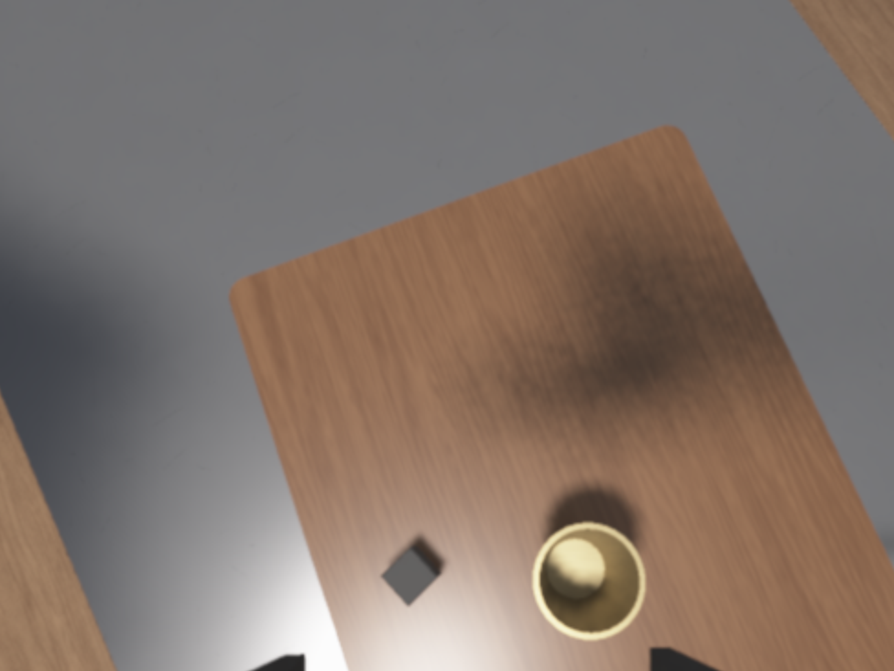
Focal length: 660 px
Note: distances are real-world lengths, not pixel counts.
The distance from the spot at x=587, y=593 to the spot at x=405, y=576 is 5.3 inches.
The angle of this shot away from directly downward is 16°.
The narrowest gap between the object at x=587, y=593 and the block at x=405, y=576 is 2.8 inches.
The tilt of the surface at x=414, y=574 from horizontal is 0°.
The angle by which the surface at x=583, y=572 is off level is 0°.
